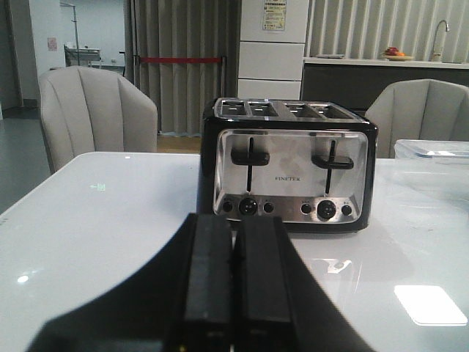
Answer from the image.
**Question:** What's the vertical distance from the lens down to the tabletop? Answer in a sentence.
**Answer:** The lens's height over the tabletop is 26.8 centimeters.

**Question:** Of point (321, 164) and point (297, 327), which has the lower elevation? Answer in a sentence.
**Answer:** Of point (321, 164) and point (297, 327), point (321, 164) is lower.

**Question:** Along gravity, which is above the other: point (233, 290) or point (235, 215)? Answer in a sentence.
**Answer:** Of point (233, 290) and point (235, 215), point (233, 290) is higher.

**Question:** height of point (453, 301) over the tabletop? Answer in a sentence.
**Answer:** Point (453, 301) is 0.0 centimeters above the tabletop.

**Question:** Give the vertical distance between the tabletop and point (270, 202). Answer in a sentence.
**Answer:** Measured up from the tabletop, point (270, 202) is at 5.4 centimeters.

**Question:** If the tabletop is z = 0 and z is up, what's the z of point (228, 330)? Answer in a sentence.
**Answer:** Point (228, 330) is 21.4 centimeters above the tabletop.

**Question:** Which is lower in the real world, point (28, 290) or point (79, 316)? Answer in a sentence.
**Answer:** The one that's lower is point (28, 290).

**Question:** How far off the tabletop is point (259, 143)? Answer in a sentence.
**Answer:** Relative to the tabletop, the height of point (259, 143) is 14.3 centimeters.

